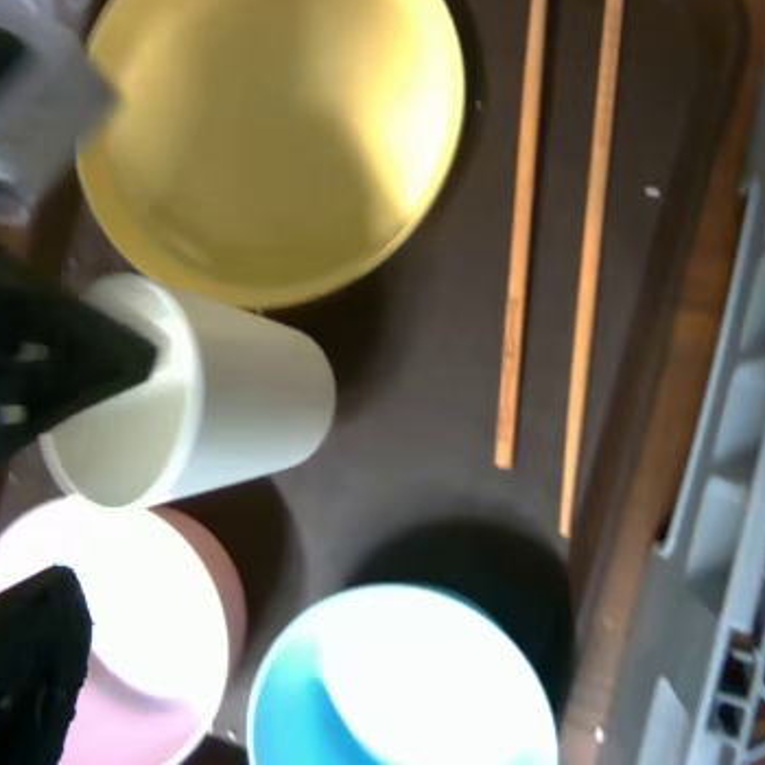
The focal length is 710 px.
Is the yellow plate at pixel [265, 160] positioned to the left or right of the gripper in this frame? Use a full sentence.

The side of the gripper that the yellow plate at pixel [265, 160] is on is the left.

How far left or right of the fingertips is the cup at pixel [178, 449]? Use a full sentence.

The TCP must translate sideways to align with the cup at pixel [178, 449], by 7.5 centimeters left.

What's the approach-axis offset to the yellow plate at pixel [265, 160] from the fingertips? Use a full sentence.

The along-axis distance from the fingertips to the yellow plate at pixel [265, 160] works out to 27.2 centimeters.

